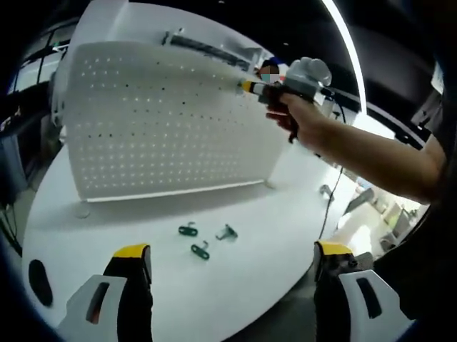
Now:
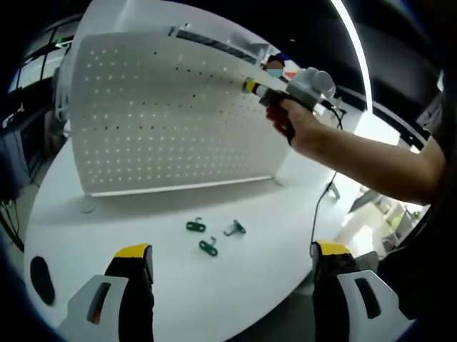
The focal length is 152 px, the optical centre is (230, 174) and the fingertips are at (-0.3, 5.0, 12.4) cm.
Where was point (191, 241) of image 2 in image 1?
[183, 245]
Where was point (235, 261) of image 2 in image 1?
[228, 265]
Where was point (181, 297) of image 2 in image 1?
[174, 300]
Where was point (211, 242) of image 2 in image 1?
[203, 246]
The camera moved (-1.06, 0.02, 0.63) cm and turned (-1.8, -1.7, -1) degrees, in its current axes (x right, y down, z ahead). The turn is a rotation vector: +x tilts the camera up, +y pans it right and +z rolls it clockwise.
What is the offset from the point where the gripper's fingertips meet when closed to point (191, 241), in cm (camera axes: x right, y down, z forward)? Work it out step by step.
Same point in image 1: (183, 245)
Lens distortion: too large to triangulate
Estimated depth ~ 29.3 cm
Right of the camera ~ -8.4 cm
Down from the camera ~ 14.2 cm
Offset = (right, down, depth) - fingertips = (-8.4, 14.2, 29.3) - (-0.3, 5.0, 12.4) = (-8.1, 9.2, 16.9) cm
Between the fingers? no
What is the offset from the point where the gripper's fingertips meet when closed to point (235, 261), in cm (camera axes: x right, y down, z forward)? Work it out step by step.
Same point in image 1: (228, 265)
Lens distortion: too large to triangulate
Estimated depth ~ 28.4 cm
Right of the camera ~ 1.1 cm
Down from the camera ~ 18.4 cm
Offset = (right, down, depth) - fingertips = (1.1, 18.4, 28.4) - (-0.3, 5.0, 12.4) = (1.4, 13.4, 16.0) cm
Between the fingers? no
